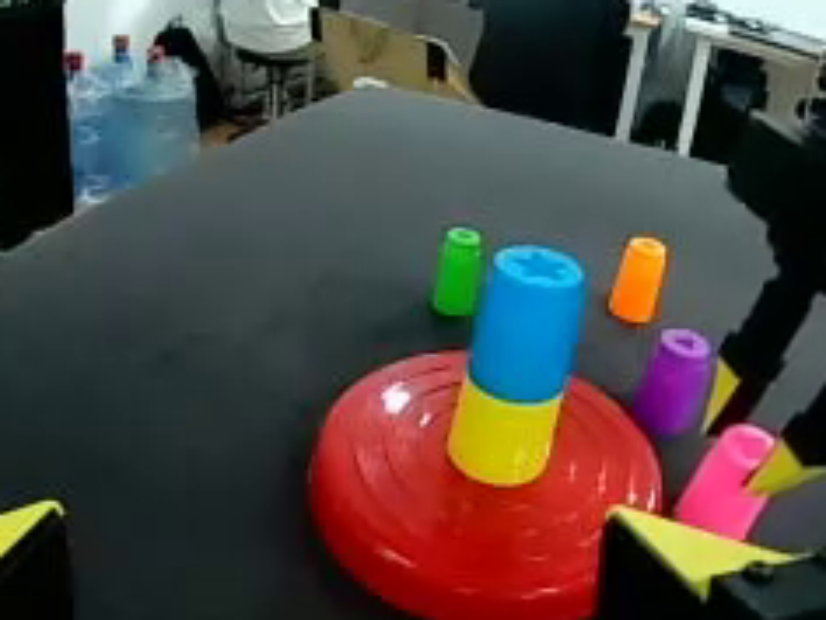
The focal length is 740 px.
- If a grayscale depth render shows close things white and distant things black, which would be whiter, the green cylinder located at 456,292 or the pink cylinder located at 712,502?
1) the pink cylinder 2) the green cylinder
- 1
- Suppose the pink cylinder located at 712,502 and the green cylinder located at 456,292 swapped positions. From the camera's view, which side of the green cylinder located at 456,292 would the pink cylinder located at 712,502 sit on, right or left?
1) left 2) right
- 1
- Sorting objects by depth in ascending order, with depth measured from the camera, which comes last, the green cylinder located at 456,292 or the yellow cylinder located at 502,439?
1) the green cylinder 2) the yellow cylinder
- 1
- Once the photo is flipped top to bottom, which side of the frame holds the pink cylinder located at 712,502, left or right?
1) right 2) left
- 1
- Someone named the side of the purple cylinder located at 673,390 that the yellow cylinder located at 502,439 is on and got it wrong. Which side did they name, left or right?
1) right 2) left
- 1
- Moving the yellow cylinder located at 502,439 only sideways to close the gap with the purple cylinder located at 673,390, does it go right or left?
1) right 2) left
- 1
